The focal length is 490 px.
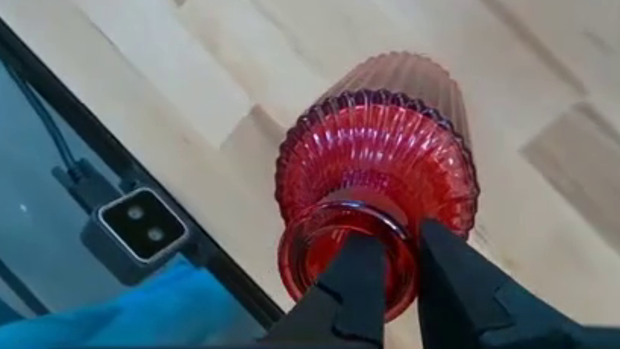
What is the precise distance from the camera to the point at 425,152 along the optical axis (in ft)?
0.383

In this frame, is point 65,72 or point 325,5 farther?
point 65,72

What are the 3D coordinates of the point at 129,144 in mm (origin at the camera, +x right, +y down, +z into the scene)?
(-121, -20, 340)

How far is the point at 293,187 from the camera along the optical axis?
0.127 meters

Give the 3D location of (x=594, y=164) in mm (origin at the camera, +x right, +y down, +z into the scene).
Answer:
(141, -5, 231)

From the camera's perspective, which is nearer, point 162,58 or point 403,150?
point 403,150

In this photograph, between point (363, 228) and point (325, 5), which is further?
point (325, 5)

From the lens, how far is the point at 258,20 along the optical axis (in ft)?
0.907

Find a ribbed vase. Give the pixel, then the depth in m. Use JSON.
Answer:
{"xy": [378, 173], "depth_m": 0.115}

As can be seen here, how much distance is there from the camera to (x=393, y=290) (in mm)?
94

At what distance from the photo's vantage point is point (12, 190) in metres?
1.682

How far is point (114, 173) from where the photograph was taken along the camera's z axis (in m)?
0.346

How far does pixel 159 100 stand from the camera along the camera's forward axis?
31.9cm

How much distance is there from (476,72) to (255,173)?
0.477ft

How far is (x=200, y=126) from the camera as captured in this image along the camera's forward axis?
314 millimetres

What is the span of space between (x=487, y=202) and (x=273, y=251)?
0.456 feet

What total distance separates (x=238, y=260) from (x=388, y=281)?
252 millimetres

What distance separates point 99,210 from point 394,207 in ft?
0.800
